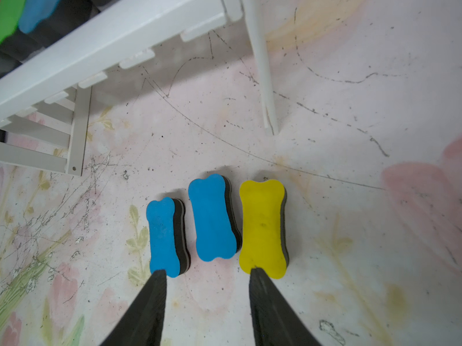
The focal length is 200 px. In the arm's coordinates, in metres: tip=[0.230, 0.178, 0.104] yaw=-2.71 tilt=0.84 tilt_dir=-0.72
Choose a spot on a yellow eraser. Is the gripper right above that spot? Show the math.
Yellow eraser: pixel (263, 253)
Spot straight below the gripper: (243, 260)
Error right in the image ≈ 0.017 m
Error up in the image ≈ 0.005 m
Image right, in the arm's axes = (cos(yaw), sin(yaw)) = (cos(-2.71), sin(-2.71)) = (-0.908, -0.418)
Image up, in the arm's axes = (-sin(yaw), cos(yaw)) = (0.418, -0.908)
Move = error right × image right + error up × image up = 0.017 × (-0.908, -0.418) + 0.005 × (0.418, -0.908) = (-0.013, -0.012) m
New position = tip + move = (0.230, 0.178) + (-0.013, -0.012) = (0.217, 0.166) m
Distance to move = √((-0.013)² + (-0.012)²) = 0.018 m
Lined up (within 0.02 m)? 0.018 < 0.02, so yes
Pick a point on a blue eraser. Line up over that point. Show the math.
Blue eraser: pixel (219, 237)
Spot straight below the gripper: (243, 260)
Error right in the image ≈ -0.020 m
Error up in the image ≈ 0.016 m
Image right, in the arm's axes = (cos(yaw), sin(yaw)) = (cos(-2.71), sin(-2.71)) = (-0.908, -0.418)
Image up, in the arm's axes = (-sin(yaw), cos(yaw)) = (0.418, -0.908)
Move = error right × image right + error up × image up = -0.020 × (-0.908, -0.418) + 0.016 × (0.418, -0.908) = (0.025, -0.006) m
New position = tip + move = (0.230, 0.178) + (0.025, -0.006) = (0.255, 0.172) m
Distance to move = √(0.025² + (-0.006)²) = 0.026 m
Lined up already (within 0.02 m)? 0.026 ≥ 0.02, so no
